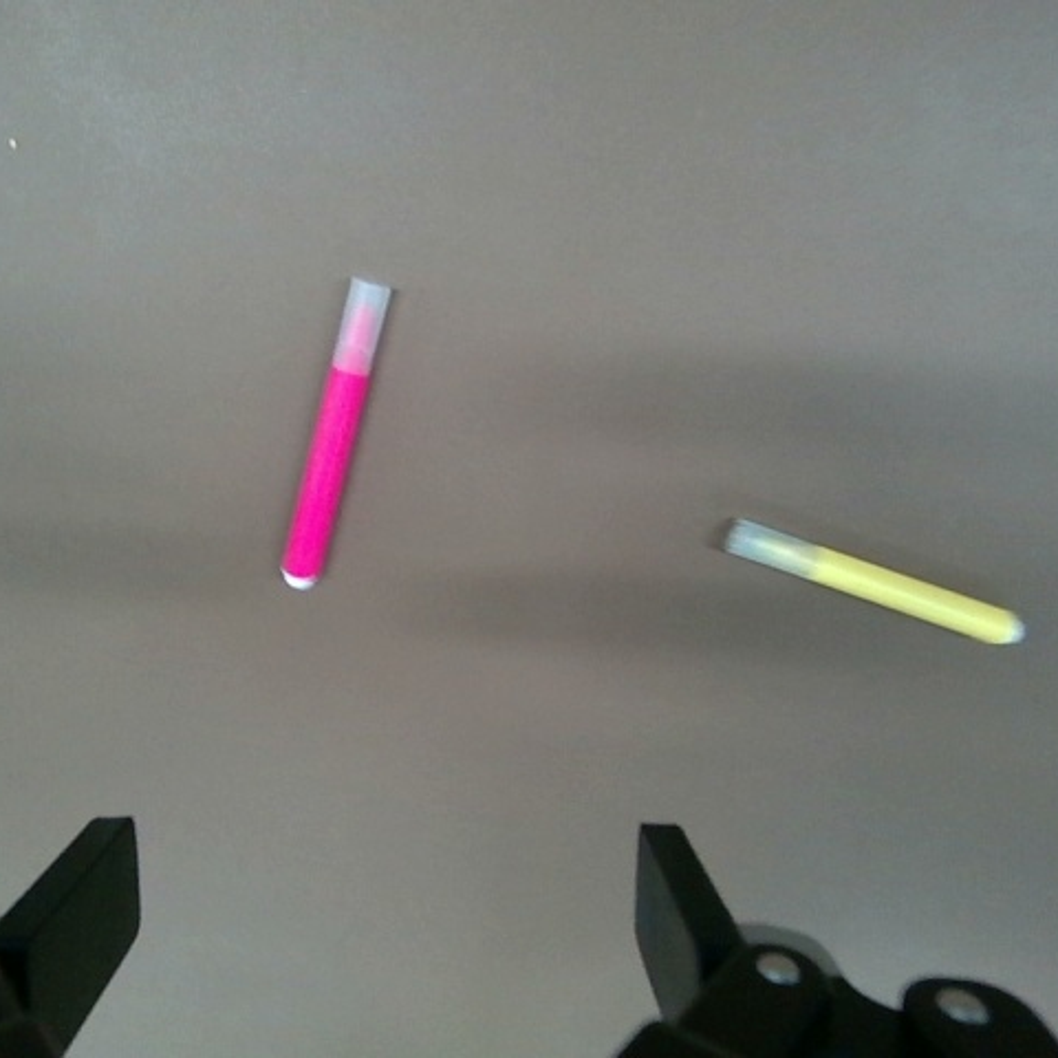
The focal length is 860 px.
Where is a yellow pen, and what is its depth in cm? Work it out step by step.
Location: (876, 587)
Edge pixels: (724, 532), (1024, 636)
Apparent size = sqrt((1024 - 724)^2 + (636 - 532)^2) = 318 px
Physical size ≈ 13.9 cm
Distance = focal length * physical size / apparent size = 860 * 13.9 / 318 = 37.6 cm
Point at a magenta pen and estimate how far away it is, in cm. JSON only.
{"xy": [336, 441], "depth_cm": 34.9}
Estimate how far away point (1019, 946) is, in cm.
43.5
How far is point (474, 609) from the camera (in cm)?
38.3
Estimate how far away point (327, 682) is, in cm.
39.9
